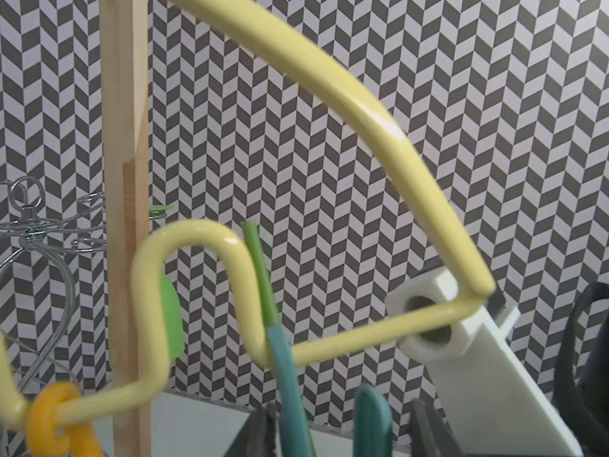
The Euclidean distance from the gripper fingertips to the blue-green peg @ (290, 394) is 0.6 in.
